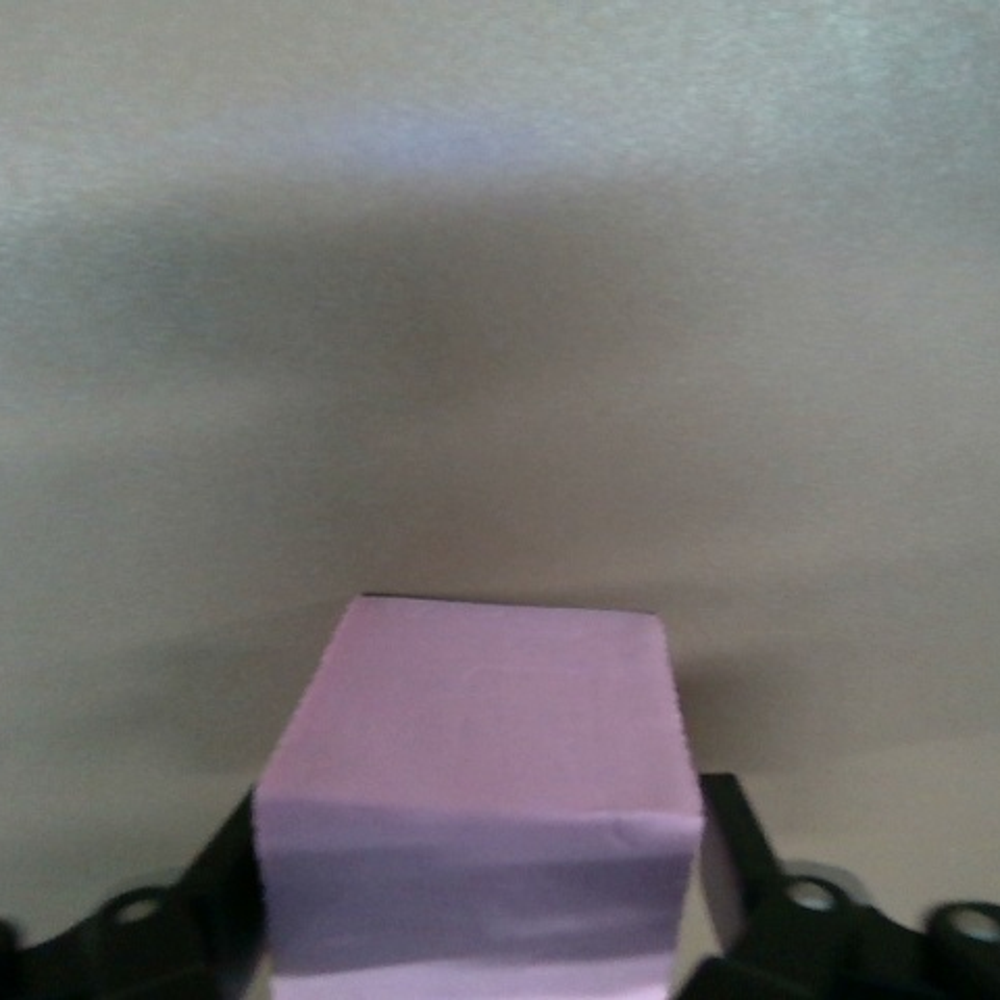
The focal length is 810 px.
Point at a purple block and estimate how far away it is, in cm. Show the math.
Location: (480, 796)
Opposite edges: (255, 798), (698, 798)
Span in pixels = 698 - 255 = 443 px
True span ≈ 6.1 cm
Distance from the camera = focal length · true span / span in pixels = 810 · 6.1 / 443 = 11.2 cm
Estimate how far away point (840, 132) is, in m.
0.13
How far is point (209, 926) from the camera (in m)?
0.11
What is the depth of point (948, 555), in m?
0.16
